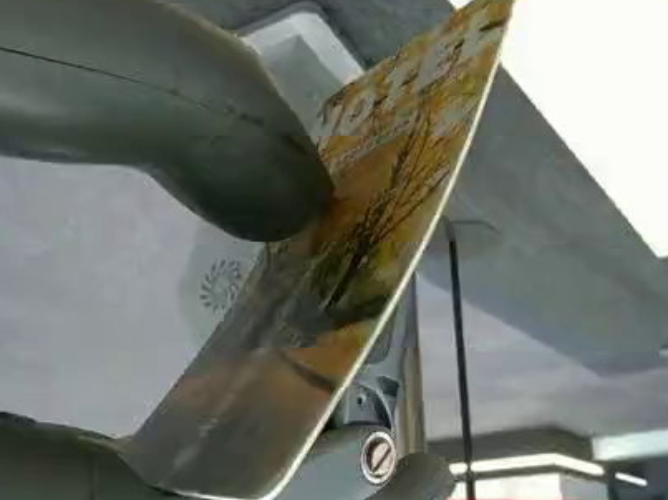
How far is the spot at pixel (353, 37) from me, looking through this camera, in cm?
144.6 cm
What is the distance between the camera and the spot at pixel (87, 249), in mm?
2245 mm
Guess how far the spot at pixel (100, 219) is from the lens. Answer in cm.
207.0 cm
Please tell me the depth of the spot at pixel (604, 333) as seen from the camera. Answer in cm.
321.7 cm
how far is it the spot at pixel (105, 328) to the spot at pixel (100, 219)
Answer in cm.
95.0 cm
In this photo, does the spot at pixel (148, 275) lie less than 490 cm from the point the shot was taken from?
yes
